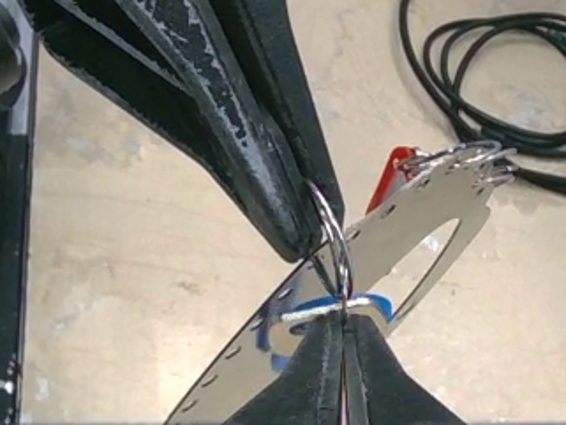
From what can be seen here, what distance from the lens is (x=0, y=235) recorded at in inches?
18.22

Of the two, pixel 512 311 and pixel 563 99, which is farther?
pixel 563 99

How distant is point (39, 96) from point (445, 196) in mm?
400

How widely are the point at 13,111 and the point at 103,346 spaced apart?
0.579 feet

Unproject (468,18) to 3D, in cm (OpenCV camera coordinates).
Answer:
(15.8, -16.5, 63.2)

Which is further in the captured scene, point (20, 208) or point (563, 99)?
point (563, 99)

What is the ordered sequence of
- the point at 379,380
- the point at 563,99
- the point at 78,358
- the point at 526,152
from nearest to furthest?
1. the point at 379,380
2. the point at 78,358
3. the point at 526,152
4. the point at 563,99

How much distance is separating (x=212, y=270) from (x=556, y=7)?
0.401 metres

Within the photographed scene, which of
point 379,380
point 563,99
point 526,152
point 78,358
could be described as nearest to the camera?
point 379,380

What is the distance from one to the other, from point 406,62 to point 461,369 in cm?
25.3

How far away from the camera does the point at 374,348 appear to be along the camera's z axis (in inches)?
4.62

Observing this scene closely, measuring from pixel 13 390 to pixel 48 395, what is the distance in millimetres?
18

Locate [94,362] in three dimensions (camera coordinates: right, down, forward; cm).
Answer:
(-10.3, 8.2, 43.8)

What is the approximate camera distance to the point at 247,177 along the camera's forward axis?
0.137 metres

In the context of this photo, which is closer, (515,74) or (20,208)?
(20,208)

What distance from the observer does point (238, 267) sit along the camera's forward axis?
480 mm

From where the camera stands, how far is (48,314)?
1.476ft

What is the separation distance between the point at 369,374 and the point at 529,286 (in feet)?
1.369

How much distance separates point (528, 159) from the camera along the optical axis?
55.2cm

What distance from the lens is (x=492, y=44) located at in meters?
0.618

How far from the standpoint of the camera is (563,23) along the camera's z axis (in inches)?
24.49

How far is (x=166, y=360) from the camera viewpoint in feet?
1.451

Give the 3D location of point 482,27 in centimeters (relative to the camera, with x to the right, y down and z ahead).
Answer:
(16.8, -15.6, 62.5)
